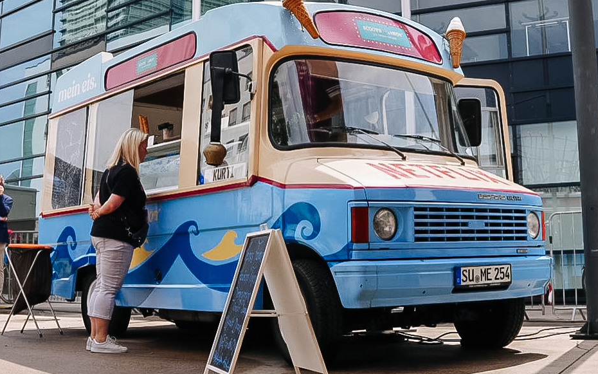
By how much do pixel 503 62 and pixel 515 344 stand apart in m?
9.12

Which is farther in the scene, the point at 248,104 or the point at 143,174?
the point at 143,174

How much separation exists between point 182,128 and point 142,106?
0.90 m

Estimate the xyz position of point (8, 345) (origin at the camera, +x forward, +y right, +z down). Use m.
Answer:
(7.80, -2.90, 1.58)

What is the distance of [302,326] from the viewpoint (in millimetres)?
4837

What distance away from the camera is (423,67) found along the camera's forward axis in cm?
681

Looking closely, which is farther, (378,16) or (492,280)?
(378,16)

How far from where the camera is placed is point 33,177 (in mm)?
23750

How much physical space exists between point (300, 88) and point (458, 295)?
1.98 metres

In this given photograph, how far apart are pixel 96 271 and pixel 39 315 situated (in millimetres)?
4873

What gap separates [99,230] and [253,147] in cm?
181

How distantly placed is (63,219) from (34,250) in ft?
1.62

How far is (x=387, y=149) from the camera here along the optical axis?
20.3 feet

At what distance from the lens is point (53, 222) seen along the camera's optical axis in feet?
29.7

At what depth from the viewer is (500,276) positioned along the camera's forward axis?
19.2 feet

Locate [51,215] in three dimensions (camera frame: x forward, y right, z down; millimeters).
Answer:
(9087, -2886, 329)

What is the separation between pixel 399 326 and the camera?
597 cm

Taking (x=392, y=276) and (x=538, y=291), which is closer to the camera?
(x=392, y=276)

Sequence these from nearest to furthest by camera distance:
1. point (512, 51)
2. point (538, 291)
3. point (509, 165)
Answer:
point (538, 291)
point (509, 165)
point (512, 51)

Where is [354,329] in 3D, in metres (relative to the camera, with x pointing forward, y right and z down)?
(5.91, 0.42, 1.07)

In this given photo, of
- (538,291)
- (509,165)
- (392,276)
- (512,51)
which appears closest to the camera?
(392,276)

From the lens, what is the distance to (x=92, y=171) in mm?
8490

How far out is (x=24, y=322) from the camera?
35.1 feet
